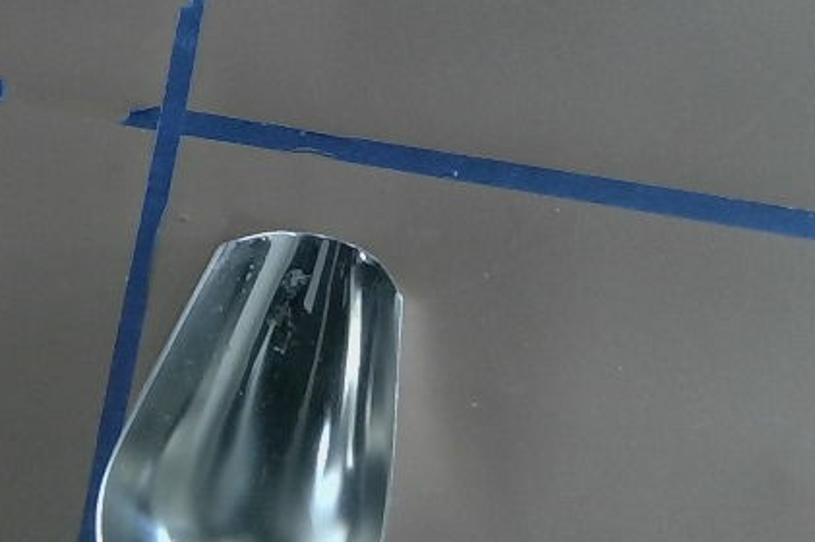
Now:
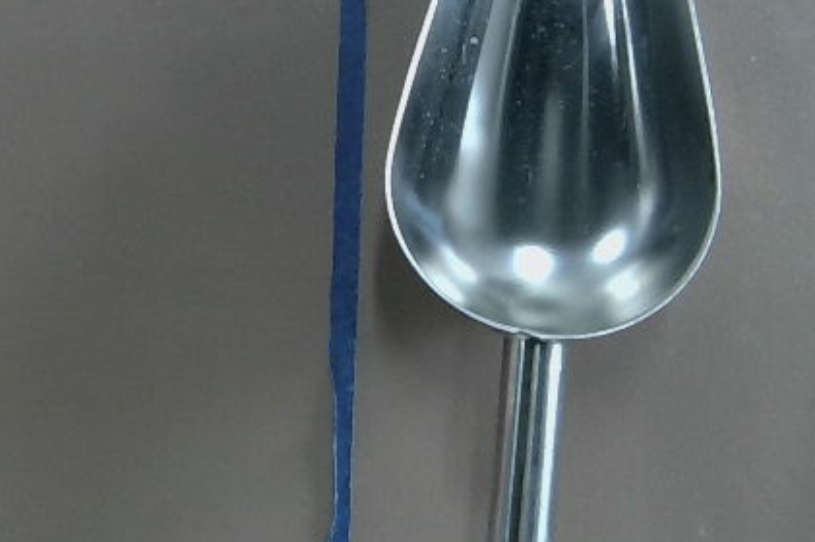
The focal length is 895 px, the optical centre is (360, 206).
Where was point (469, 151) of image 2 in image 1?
[196, 453]
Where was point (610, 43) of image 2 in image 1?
[333, 374]
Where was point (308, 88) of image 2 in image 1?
[87, 354]
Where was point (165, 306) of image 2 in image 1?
out of view
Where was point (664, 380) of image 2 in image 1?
out of view
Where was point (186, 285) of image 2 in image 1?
out of view
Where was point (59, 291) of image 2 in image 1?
out of view
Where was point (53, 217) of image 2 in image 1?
out of view
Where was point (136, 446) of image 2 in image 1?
out of view
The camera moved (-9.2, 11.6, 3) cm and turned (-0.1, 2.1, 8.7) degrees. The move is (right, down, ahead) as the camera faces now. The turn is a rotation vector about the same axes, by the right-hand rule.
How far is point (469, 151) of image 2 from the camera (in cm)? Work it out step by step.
In image 1: (196, 453)
Lens distortion: small
Without the rotation = (196, 453) rotated by (0.1, -2.1, -8.7) degrees = (202, 478)
Disparity in y = 478 - 151 = 327 px
Pixels from centre = 478 - 206 = 272 px
Depth = (focal length * move down - pixels from centre * move ahead) / disparity = (895 * 11.6 - 272 * 3) / 327 = (10382 - 816) / 327 = 9566 / 327 = 29.3 cm
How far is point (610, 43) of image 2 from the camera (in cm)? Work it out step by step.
In image 1: (333, 374)
Lens distortion: small
Without the rotation = (333, 374) rotated by (0.1, -2.1, -8.7) degrees = (326, 377)
Disparity in y = 377 - 43 = 334 px
Pixels from centre = 377 - 206 = 171 px
Depth = (focal length * move down - pixels from centre * move ahead) / disparity = (895 * 11.6 - 171 * 3) / 334 = (10382 - 513) / 334 = 9869 / 334 = 29.5 cm
